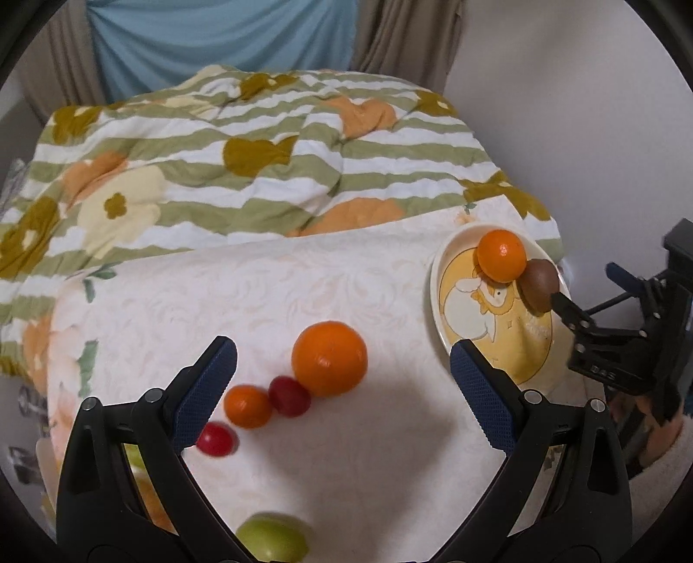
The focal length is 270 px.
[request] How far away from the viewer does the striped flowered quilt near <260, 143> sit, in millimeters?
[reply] About 575 millimeters from the camera.
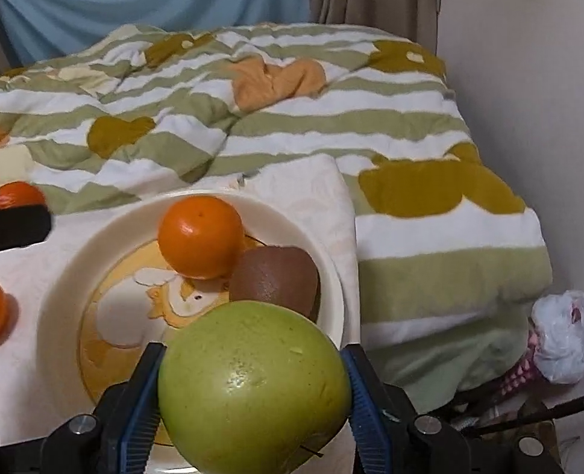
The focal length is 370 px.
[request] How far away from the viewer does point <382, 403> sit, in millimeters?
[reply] About 83 millimeters from the camera.
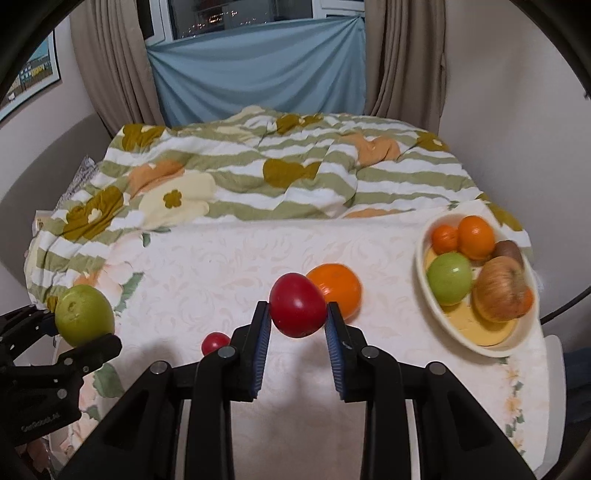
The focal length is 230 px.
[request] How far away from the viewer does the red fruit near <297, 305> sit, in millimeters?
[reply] About 106 millimeters from the camera.
